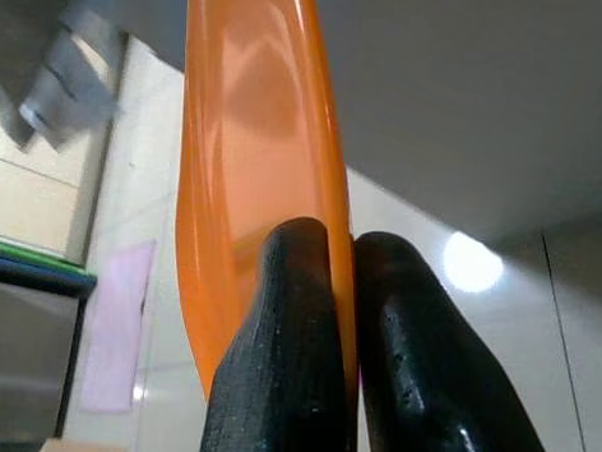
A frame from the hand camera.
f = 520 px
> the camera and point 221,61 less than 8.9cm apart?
no
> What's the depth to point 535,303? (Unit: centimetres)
76.0cm, roughly.
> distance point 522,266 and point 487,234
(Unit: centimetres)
Around 7.5cm.
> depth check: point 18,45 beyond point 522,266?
no
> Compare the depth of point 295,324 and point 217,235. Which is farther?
Point 217,235 sits farther back.
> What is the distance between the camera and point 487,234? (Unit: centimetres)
About 77.9cm from the camera.
